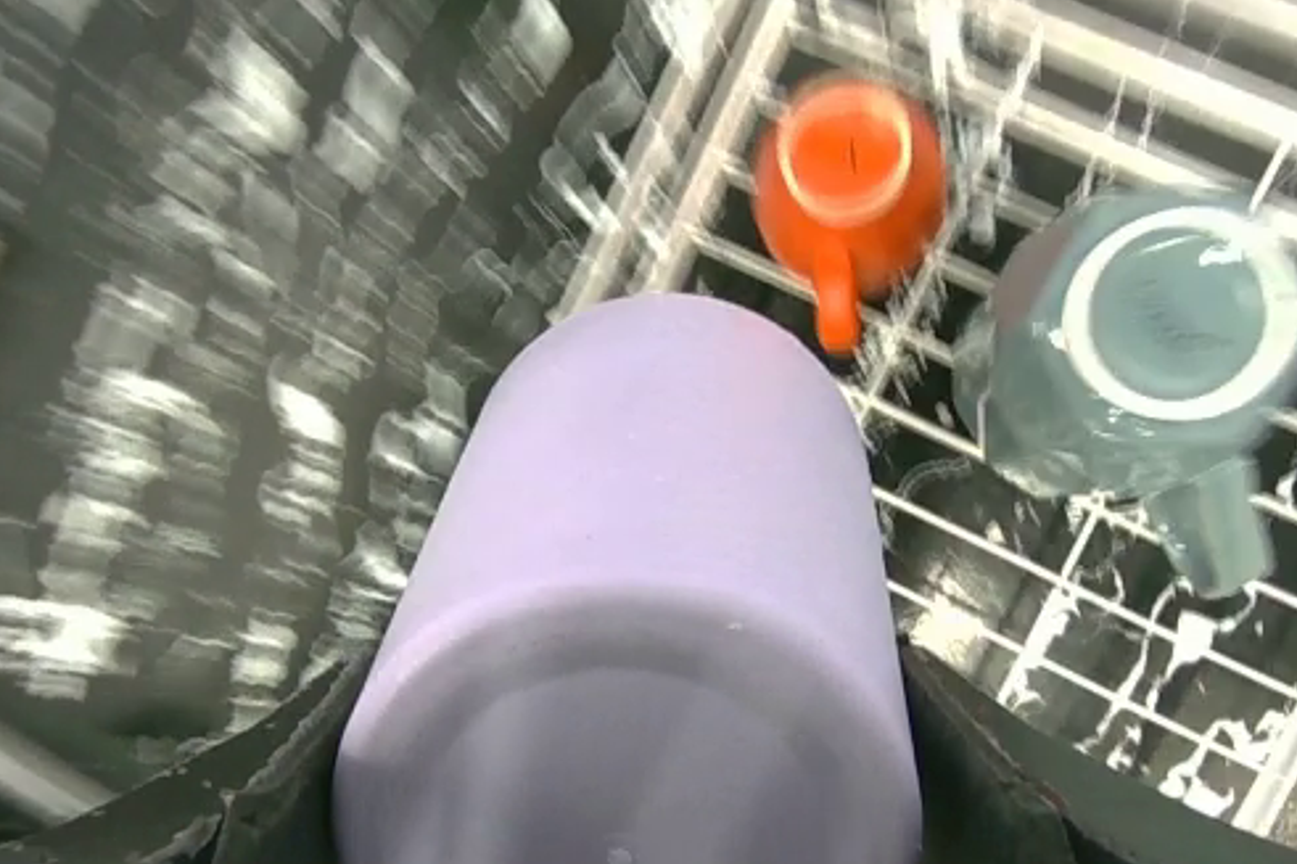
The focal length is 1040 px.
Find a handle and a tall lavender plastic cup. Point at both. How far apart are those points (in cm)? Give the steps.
Handle: at (1216, 532), depth ≈ 27.0 cm
Tall lavender plastic cup: at (664, 524), depth ≈ 11.0 cm
Gap in the image plane ≈ 14.5 cm
Depth gap = 27.0 − 11.0 = 16.0 cm
Straight-line distance = √(gap in the image plane² + depth gap²) = √(14.5² + 16.0²) = 21.6 cm
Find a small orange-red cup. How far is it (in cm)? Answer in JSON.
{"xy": [854, 167], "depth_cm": 30.0}
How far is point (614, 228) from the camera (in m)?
0.417
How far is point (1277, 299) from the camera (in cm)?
22.7
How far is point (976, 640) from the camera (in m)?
0.394
